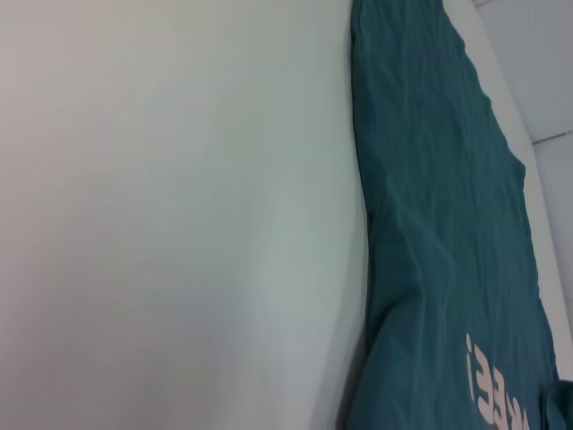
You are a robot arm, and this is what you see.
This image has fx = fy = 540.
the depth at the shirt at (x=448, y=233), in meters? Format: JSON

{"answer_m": 0.436}

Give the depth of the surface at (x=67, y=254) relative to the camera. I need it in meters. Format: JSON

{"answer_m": 0.134}

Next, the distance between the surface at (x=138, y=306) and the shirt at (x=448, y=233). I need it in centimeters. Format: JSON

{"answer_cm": 33.5}

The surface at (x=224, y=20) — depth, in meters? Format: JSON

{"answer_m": 0.229}

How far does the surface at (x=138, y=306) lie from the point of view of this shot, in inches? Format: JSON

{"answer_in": 5.8}

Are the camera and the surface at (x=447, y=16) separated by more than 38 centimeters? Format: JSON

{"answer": true}

